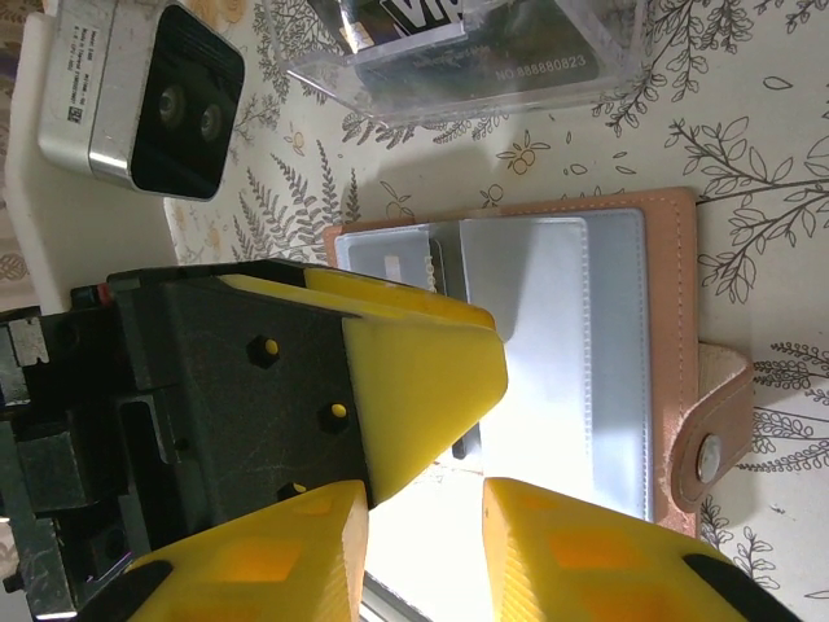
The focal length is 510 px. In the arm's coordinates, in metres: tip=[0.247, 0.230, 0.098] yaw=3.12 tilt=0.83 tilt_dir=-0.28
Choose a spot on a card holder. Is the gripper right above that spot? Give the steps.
Card holder: at (701, 381)
Going straight down, the gripper lands at: (616, 387)
Gap right in the picture: about 0.021 m
Gap up in the picture: about 0.006 m
Picture right, in the arm's axes = (cos(yaw), sin(yaw)) = (cos(3.12), sin(3.12)) = (-1.000, 0.022)
Picture up, in the arm's axes = (-sin(yaw), cos(yaw)) = (-0.022, -1.000)
Move = gap right * picture right + gap up * picture up = 0.021 * (-1.000, 0.022) + 0.006 * (-0.022, -1.000) = (-0.021, -0.006) m
New position = tip + move = (0.247, 0.230) + (-0.021, -0.006) = (0.226, 0.224) m
Length of the move = sqrt((-0.021)^2 + (-0.006)^2) = 0.022 m
Lined up (within 0.02 m)? 0.022 >= 0.02, so no
